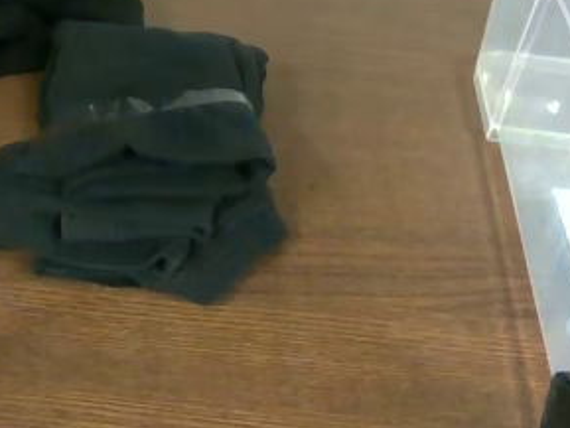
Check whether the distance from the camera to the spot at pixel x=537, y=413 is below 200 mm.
no

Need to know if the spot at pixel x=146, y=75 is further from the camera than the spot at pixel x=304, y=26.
no

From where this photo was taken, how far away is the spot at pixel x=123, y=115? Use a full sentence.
The z-distance from the camera to the spot at pixel x=123, y=115 is 286 mm.

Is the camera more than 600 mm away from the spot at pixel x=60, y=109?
no

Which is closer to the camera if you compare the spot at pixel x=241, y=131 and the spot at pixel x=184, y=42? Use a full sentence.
Checking the spot at pixel x=241, y=131 against the spot at pixel x=184, y=42, the one with less depth is the spot at pixel x=241, y=131.

